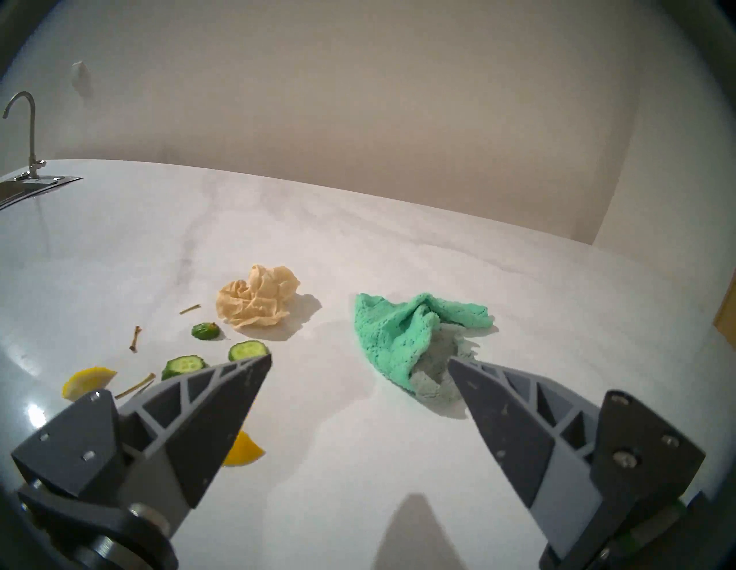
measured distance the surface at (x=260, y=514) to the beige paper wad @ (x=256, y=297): 6 in
